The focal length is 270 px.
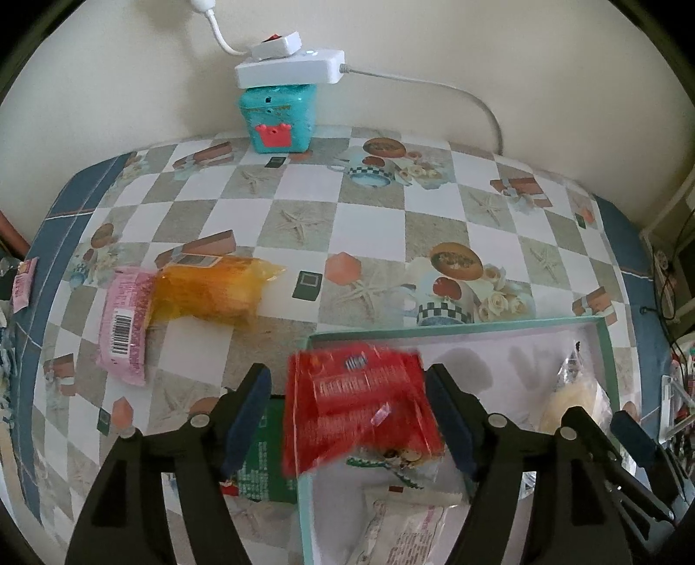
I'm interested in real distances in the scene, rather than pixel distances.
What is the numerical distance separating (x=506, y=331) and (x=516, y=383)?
1.76 inches

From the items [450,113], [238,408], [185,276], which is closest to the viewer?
[238,408]

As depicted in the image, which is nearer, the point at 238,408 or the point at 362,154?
the point at 238,408

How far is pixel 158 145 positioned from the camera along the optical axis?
0.305 metres

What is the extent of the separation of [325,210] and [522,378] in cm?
23.4

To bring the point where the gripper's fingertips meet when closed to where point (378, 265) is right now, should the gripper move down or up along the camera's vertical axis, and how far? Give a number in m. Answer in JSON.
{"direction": "up", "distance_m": 0.063}

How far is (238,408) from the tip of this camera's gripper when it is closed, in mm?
63

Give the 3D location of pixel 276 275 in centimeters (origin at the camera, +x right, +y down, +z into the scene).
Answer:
(-5.7, -1.9, 21.0)

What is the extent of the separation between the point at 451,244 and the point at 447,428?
0.189 metres

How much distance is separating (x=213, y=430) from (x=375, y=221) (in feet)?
0.709

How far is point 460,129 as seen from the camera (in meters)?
0.287

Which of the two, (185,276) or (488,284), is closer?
(185,276)

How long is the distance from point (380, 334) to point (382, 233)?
4.09 inches

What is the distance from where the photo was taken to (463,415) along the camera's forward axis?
0.076 m

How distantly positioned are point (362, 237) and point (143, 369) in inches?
8.75

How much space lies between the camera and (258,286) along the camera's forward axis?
0.178 m

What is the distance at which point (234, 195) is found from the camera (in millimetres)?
254

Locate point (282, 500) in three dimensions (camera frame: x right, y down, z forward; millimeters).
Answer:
(-39, 124, 126)

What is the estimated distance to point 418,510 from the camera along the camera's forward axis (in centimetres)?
12.4

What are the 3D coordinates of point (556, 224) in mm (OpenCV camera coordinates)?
(271, -97, 257)

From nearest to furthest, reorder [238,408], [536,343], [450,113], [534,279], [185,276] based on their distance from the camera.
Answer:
1. [238,408]
2. [185,276]
3. [536,343]
4. [534,279]
5. [450,113]

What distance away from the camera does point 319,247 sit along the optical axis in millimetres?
226

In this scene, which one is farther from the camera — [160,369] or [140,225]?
[140,225]

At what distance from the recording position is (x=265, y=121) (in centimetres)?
23.5

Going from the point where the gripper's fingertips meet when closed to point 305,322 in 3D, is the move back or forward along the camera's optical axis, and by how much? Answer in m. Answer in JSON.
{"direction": "forward", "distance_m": 0.069}

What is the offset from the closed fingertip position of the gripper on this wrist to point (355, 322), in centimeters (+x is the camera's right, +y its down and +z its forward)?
(0.6, -1.7, 7.0)

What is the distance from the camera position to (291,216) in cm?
24.1
